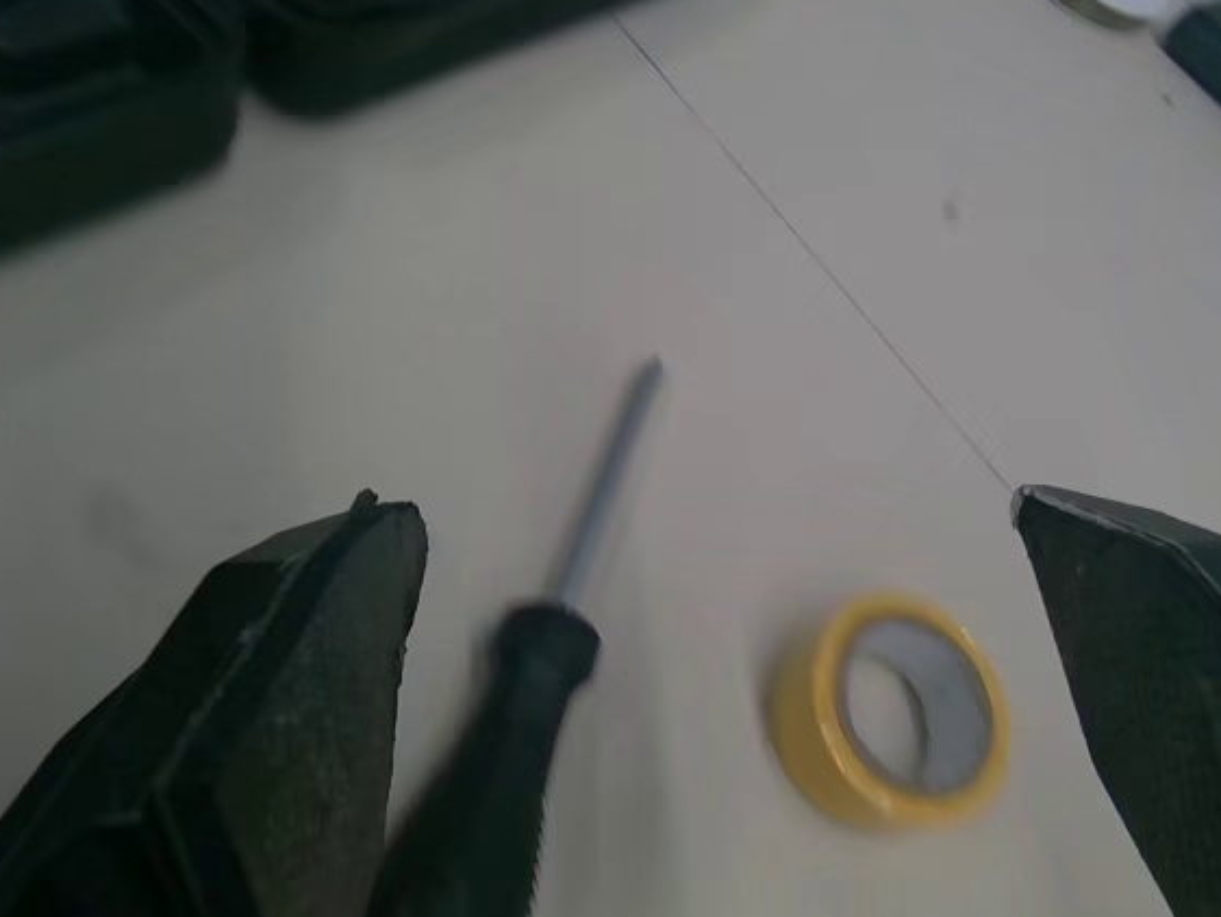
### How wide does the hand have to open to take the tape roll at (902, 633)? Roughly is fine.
About 50 mm

